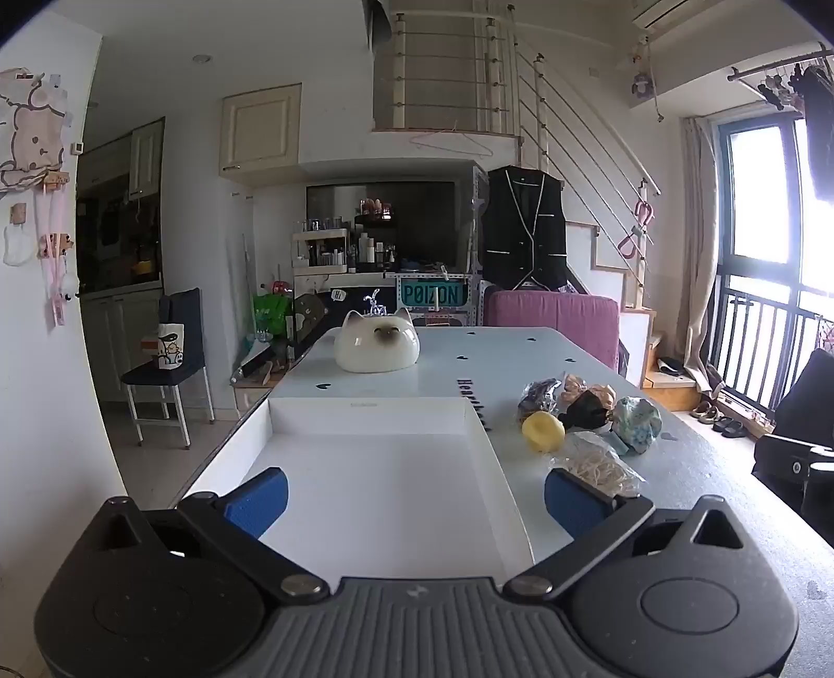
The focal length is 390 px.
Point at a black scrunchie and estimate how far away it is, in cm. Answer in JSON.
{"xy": [586, 410], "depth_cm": 51.8}
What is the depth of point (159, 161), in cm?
173.1
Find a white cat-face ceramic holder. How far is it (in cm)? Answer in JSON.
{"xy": [376, 343], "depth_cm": 75.4}
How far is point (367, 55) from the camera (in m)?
1.551
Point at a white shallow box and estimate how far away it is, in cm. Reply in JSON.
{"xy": [376, 469], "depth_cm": 42.9}
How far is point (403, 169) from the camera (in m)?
2.046
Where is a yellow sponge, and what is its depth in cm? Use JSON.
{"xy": [543, 431], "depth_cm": 45.0}
